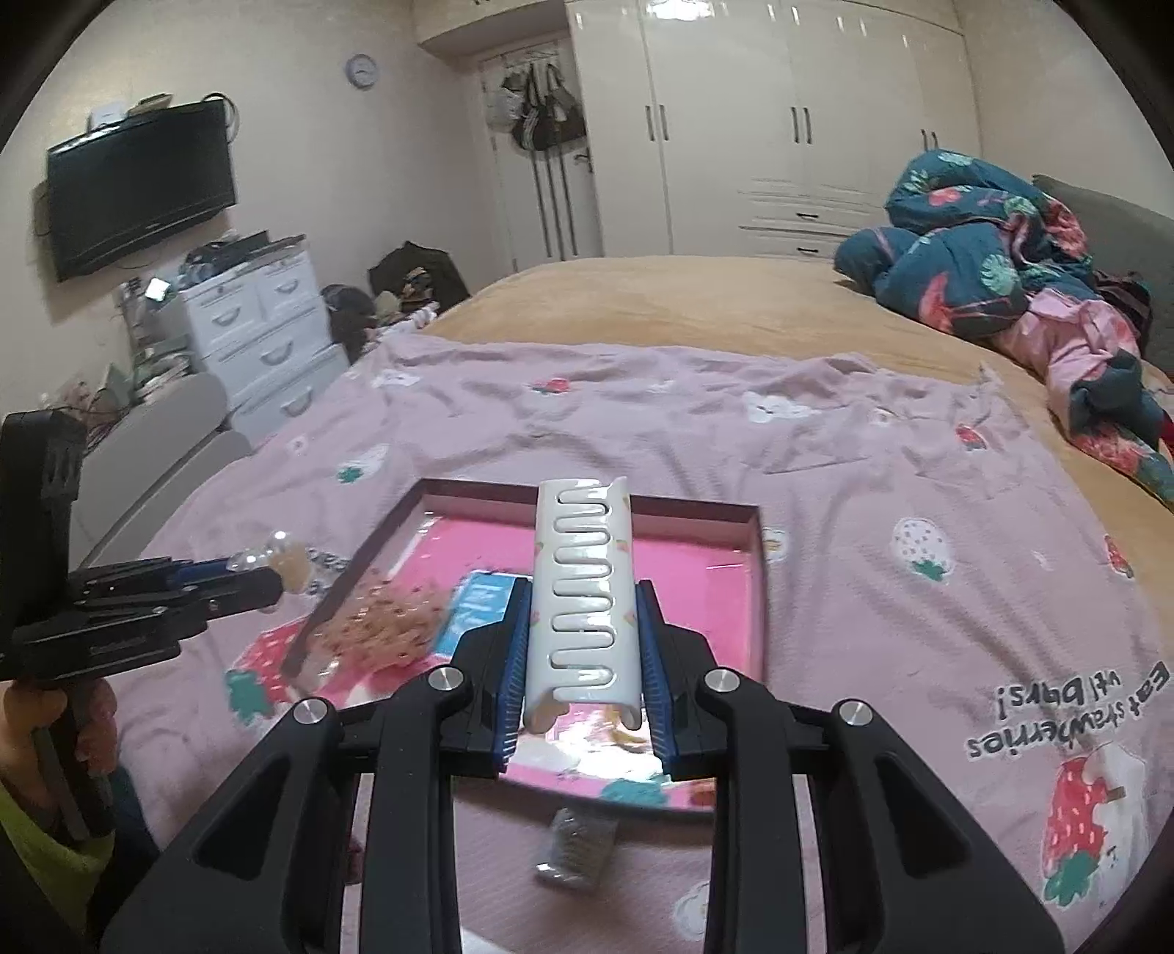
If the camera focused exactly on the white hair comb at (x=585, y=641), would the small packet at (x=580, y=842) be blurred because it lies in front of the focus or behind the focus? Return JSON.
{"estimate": "behind the focus"}
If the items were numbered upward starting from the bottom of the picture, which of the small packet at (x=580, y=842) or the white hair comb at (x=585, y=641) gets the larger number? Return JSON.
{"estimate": "the white hair comb"}
